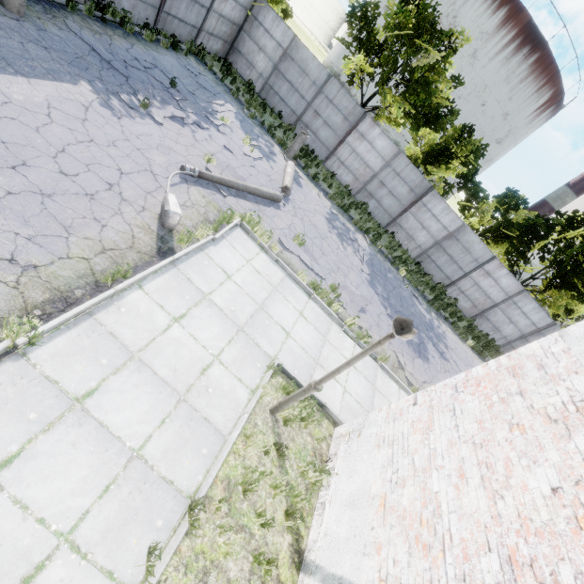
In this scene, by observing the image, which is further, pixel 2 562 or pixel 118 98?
pixel 118 98

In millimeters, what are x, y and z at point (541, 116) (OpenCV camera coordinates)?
(57828, -40880, 70073)

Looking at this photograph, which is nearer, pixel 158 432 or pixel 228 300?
pixel 158 432

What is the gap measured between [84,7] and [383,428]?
15317 mm

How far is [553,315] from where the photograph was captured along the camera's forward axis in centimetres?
2491

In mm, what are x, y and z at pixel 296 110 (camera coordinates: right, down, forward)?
(280, -11150, 18345)

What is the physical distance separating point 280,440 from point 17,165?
680cm

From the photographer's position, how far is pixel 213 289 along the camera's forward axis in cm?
662

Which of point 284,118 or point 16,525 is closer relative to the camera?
point 16,525

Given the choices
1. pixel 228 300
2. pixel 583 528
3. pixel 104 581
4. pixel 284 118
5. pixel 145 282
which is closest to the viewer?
pixel 583 528

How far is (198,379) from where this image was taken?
17.0 ft

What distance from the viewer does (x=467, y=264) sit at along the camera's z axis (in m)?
19.3

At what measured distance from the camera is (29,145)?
18.4 ft

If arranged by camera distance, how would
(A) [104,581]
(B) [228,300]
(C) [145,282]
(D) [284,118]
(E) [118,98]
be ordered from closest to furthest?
(A) [104,581] → (C) [145,282] → (B) [228,300] → (E) [118,98] → (D) [284,118]

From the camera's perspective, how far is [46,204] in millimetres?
5161

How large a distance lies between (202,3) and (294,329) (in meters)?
16.4

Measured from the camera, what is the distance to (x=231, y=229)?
8407 mm

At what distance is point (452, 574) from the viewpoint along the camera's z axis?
310 cm

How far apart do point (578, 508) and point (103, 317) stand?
20.0ft

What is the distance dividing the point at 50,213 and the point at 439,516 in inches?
287

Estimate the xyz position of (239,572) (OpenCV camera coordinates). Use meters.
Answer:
(-0.70, 3.70, 4.01)

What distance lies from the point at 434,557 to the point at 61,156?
8.75 m

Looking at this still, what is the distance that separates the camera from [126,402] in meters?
4.25
